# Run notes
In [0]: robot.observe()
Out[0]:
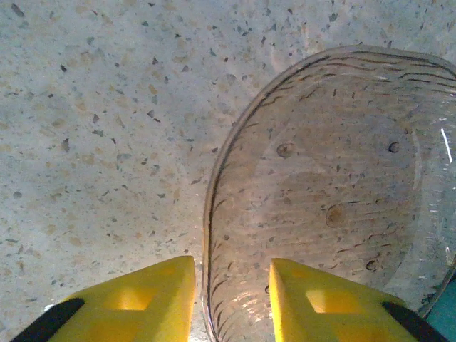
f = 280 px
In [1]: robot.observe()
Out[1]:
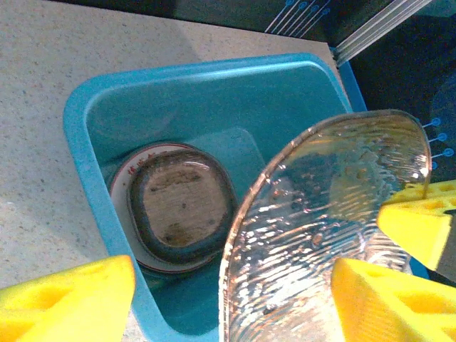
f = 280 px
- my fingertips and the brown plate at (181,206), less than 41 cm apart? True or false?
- true
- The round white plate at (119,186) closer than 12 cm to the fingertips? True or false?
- false
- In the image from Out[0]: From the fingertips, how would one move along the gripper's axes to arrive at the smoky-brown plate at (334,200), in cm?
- right 4.9 cm, up 0.0 cm, forward 4.5 cm
